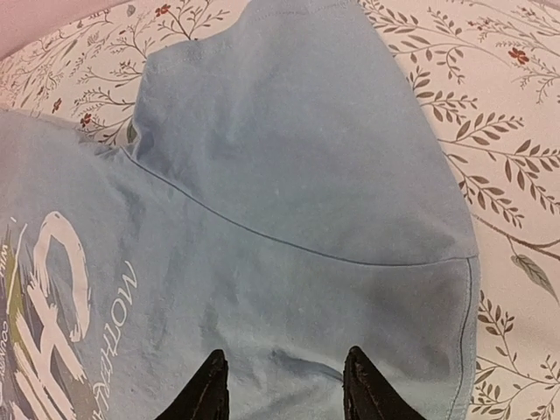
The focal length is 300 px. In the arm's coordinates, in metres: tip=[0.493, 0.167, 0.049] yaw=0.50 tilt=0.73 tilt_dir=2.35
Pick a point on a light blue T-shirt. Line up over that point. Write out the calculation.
Light blue T-shirt: at (281, 222)
Going straight down, the gripper lands at: (306, 339)
Offset right in the image ≈ -0.011 m
Offset up in the image ≈ 0.057 m
Image right, in the arm's axes = (cos(yaw), sin(yaw)) = (cos(0.50), sin(0.50)) = (0.878, 0.479)
Image up, in the arm's axes = (-sin(yaw), cos(yaw)) = (-0.479, 0.878)
Move = offset right × image right + offset up × image up = -0.011 × (0.878, 0.479) + 0.057 × (-0.479, 0.878) = (-0.037, 0.045) m
Target = tip + move = (0.493, 0.167) + (-0.037, 0.045) = (0.456, 0.212) m
Distance to move = √((-0.037)² + 0.045²) = 0.058 m
Already lined up (within 0.02 m)? 0.058 ≥ 0.02, so no
